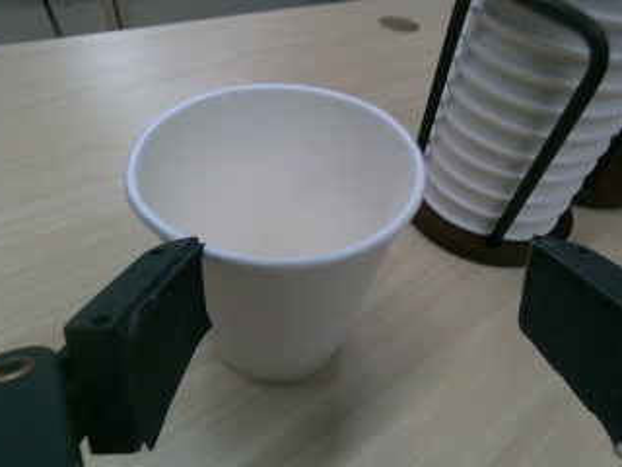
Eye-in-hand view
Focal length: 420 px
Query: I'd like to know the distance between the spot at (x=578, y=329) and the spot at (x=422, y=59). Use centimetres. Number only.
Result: 40.6
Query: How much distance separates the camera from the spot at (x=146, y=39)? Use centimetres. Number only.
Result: 39.2
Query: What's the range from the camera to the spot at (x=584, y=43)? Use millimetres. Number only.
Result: 154
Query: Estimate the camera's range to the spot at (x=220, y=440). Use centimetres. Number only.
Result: 15.8
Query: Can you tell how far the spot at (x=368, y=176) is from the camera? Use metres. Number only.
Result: 0.159
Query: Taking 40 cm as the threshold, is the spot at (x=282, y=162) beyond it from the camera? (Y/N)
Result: N
